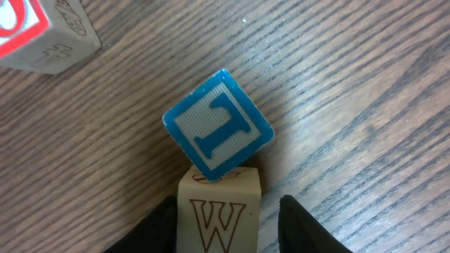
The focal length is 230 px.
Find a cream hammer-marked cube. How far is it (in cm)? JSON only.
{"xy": [49, 39], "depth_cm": 8.5}
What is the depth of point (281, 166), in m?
0.109
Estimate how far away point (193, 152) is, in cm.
7.9
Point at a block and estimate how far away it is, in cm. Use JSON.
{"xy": [218, 224], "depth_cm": 8.2}
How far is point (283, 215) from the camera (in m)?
0.084
